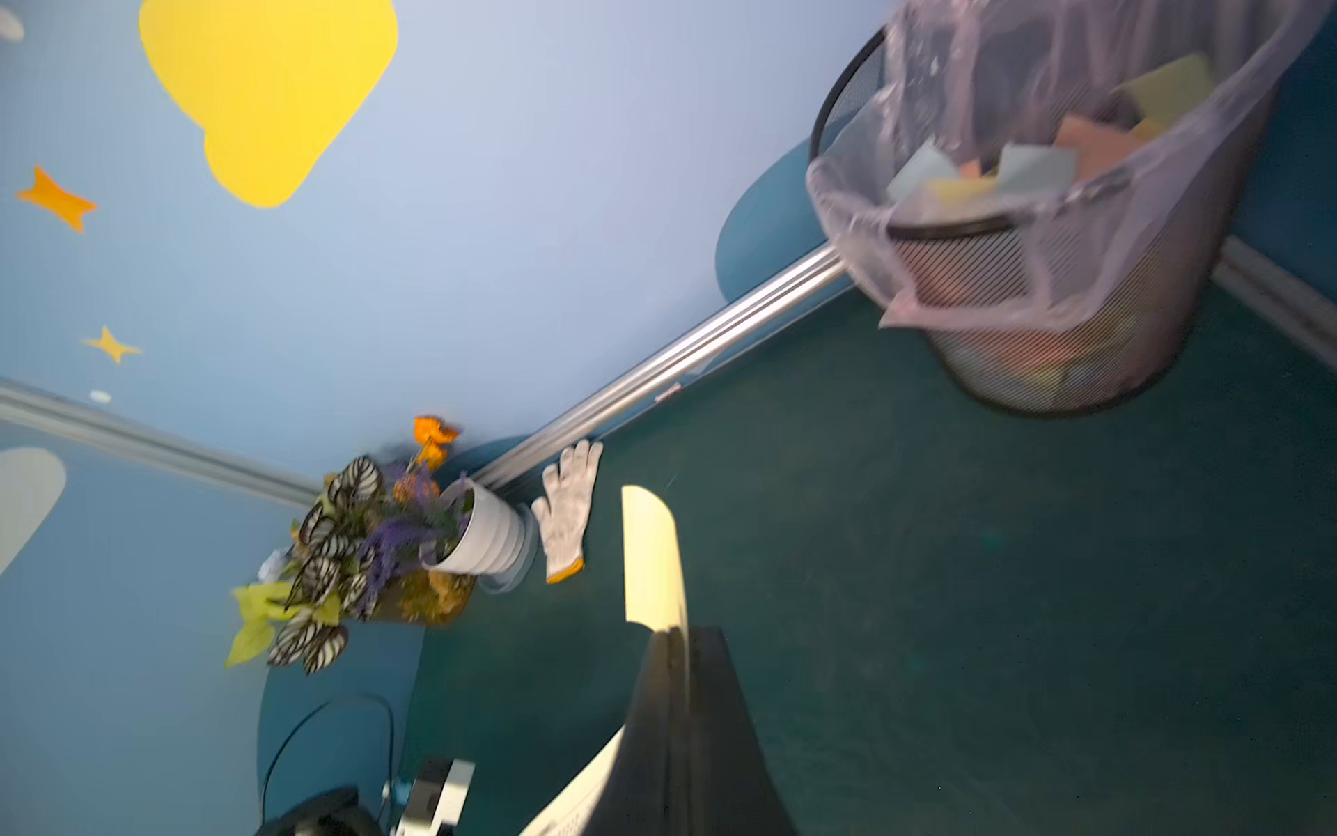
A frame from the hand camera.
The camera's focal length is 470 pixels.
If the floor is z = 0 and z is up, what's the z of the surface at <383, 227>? Its height is 410 millimeters.
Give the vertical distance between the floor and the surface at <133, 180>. Its height is 576 millimeters.
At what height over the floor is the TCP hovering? I'd estimate 387 millimeters.
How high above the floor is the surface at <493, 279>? Its height is 297 millimeters.
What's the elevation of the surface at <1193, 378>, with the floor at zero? Its height is 0 millimeters.
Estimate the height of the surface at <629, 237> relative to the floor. Its height is 228 millimeters.
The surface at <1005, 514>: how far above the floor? Its height is 0 millimeters.
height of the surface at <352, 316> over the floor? Its height is 378 millimeters.
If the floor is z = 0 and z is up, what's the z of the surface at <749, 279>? Its height is 84 millimeters.
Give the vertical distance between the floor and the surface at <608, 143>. It's 314 millimeters up.
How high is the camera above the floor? It's 473 millimeters up.
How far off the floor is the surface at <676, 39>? Its height is 335 millimeters.
